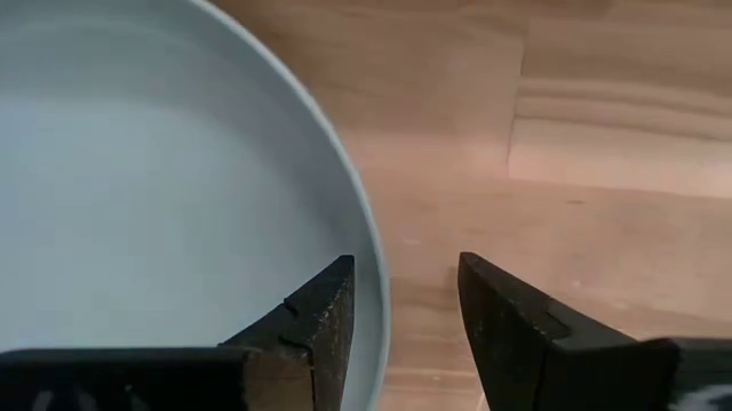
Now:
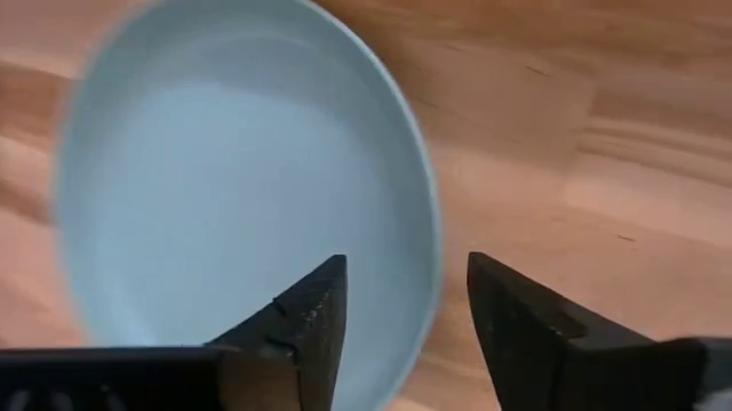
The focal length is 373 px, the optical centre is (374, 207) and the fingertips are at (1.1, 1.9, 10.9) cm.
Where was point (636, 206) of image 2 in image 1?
[579, 166]
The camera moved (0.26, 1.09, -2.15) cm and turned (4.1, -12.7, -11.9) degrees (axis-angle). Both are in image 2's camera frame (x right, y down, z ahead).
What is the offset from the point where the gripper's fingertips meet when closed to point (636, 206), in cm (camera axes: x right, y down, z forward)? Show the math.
In image 1: (579, 166)
Lens distortion: small
Corrected for the turn = (579, 166) rotated by (-4.1, 12.7, 11.9) degrees = (705, 248)
Shift in x = 705 - 636 = 69 px
Pixels from centre = 705 - 374 = 331 px
Depth = (focal length × move right - pixels from centre × move ahead) / shift = (373 × 0.26 - 331 × (-2.15)) / 69 = (96.98 - (-711.65)) / 69 = 808.63 / 69 = 11.7 cm
Right of the camera = (x - centre x) × depth / focal length = (636 - 374) × 11.7 / 373 = 8.2 cm
Down from the camera = (y - centre y) × depth / focal length = (206 - 207) × 11.7 / 373 = 0.0 cm
Offset = (right, down, depth) - fingertips = (8.2, 0.0, 11.7) - (1.1, 1.9, 10.9) = (7.1, -1.9, 0.8) cm
Between the fingers? no
